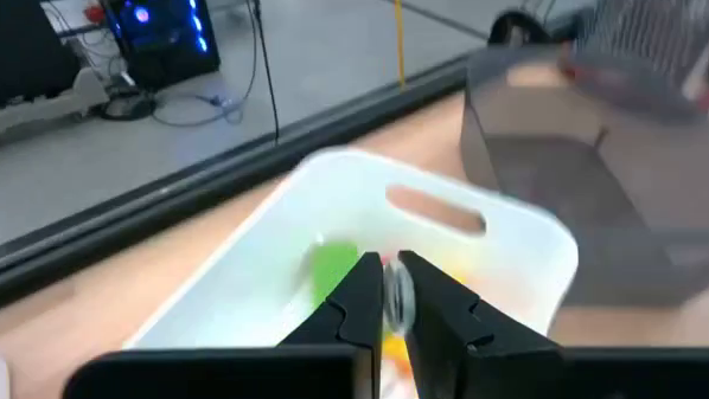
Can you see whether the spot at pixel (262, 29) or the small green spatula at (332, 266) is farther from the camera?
The spot at pixel (262, 29)
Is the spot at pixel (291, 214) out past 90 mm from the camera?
Yep
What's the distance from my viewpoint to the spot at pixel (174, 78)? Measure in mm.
About 2124 mm
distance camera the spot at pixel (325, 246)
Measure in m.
About 0.236 m
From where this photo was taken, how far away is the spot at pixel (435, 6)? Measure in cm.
About 297.1 cm
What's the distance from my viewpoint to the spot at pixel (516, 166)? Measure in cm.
About 32.8 cm
